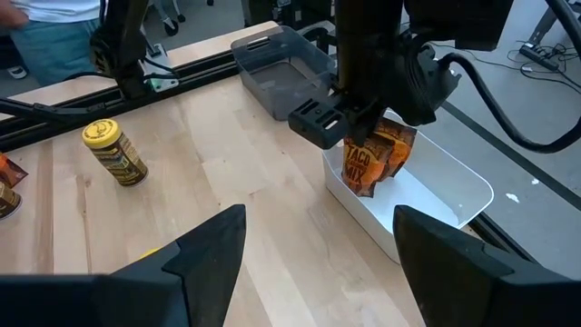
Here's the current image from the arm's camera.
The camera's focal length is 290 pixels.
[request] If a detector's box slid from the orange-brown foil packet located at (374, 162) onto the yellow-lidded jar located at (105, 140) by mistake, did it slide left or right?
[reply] left
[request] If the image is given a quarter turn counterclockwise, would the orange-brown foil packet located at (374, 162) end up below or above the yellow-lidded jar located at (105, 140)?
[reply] above
